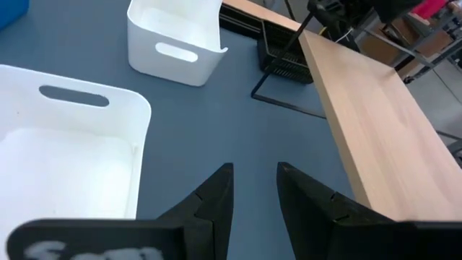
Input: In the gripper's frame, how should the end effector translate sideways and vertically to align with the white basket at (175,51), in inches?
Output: 3.5 in to the left and 1.8 in up
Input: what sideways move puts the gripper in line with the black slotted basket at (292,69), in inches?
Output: 4.3 in to the right
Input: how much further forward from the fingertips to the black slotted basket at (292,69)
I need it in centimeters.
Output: 38.7 cm
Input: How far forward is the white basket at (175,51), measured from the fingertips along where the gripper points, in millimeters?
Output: 246 mm
